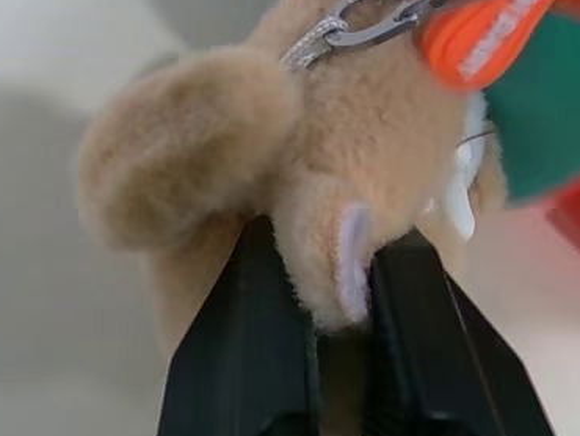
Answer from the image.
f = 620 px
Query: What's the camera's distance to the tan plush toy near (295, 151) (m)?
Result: The tan plush toy near (295, 151) is at a depth of 0.07 meters.
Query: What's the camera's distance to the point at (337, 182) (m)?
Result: The point at (337, 182) is at a depth of 0.07 meters.
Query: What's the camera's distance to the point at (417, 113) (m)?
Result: The point at (417, 113) is at a depth of 0.08 meters.
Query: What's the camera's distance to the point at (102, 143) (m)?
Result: The point at (102, 143) is at a depth of 0.08 meters.
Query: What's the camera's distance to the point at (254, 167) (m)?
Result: The point at (254, 167) is at a depth of 0.07 meters.
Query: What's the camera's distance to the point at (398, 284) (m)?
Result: The point at (398, 284) is at a depth of 0.07 meters.
